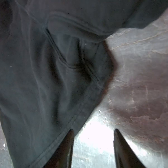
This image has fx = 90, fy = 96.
The approach-axis offset between the TCP and the black shorts at (32, 65) is 8.0 cm.
The horizontal offset in the image from the tool tip to the black shorts at (32, 65) is 9.0 cm to the left.
In the end effector frame, the vertical misalignment between the approach axis and the black shorts at (32, 65) is 4.3 cm up.
